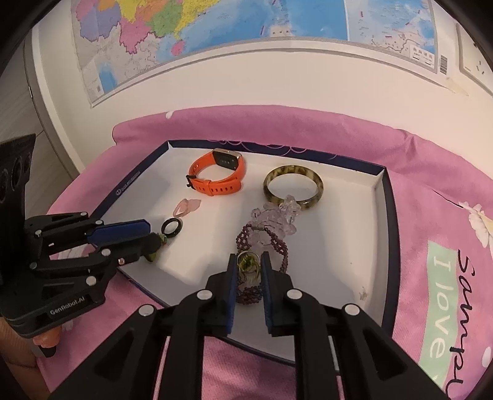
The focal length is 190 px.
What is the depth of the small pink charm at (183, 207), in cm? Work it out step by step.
Real size ≈ 3.2 cm
Edge pixels: (172, 213), (199, 199)
Size in pixels = √((199 − 172)² + (213 − 199)²) = 30 px
Distance from the camera = focal length × real size ÷ size in pixels = 190 × 3.2 ÷ 30 = 20.3 cm
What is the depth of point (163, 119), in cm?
34.2
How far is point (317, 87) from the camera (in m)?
0.211
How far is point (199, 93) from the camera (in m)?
0.293
